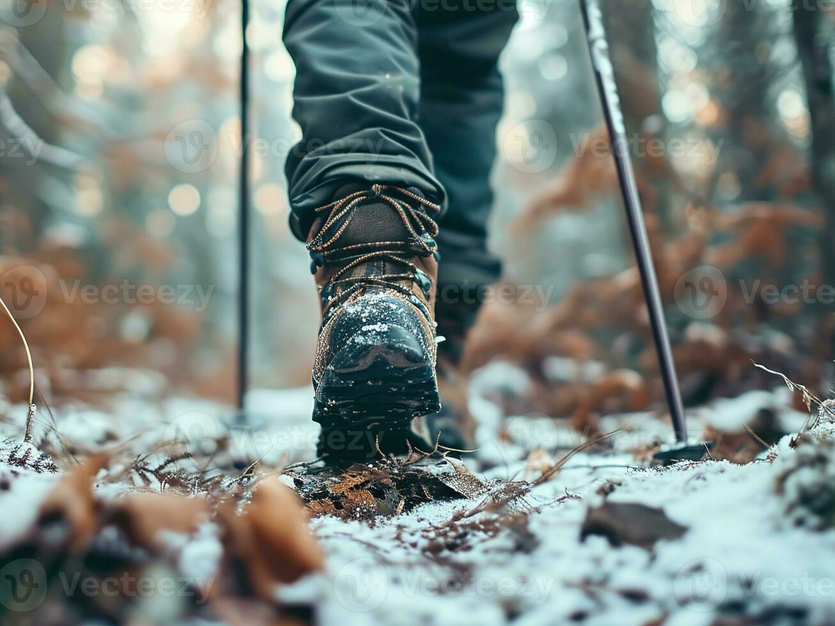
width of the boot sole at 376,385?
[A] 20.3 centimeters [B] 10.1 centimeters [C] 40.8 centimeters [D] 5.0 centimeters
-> B
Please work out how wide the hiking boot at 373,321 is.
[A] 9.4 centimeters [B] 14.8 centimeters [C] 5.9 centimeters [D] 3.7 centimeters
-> A
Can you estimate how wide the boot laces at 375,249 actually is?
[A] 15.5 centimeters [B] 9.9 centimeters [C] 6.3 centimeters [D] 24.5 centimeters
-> B
